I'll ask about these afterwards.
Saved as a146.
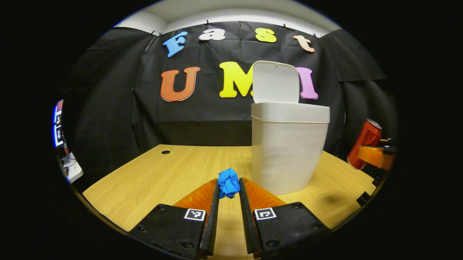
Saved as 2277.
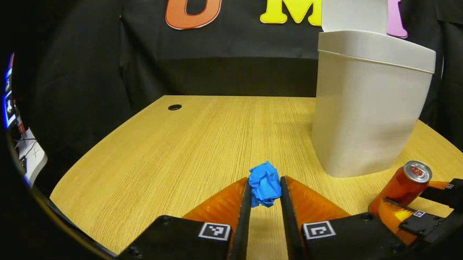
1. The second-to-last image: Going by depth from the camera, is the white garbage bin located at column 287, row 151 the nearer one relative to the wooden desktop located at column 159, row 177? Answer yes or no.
yes
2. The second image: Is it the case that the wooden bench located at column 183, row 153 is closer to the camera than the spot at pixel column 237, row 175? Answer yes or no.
no
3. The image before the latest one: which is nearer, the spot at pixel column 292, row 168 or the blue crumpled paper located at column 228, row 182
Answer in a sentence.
That would be the blue crumpled paper located at column 228, row 182.
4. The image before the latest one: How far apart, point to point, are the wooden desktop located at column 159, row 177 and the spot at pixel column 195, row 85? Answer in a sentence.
It's about 610 millimeters.
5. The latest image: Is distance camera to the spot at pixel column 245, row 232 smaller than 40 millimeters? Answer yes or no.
no
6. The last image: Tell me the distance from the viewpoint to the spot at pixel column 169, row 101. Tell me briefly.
Roughly 654 millimeters from the viewpoint.
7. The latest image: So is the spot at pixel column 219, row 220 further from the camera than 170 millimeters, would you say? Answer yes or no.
no
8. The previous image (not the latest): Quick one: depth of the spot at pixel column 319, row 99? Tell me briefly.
Somewhere near 621 millimeters.
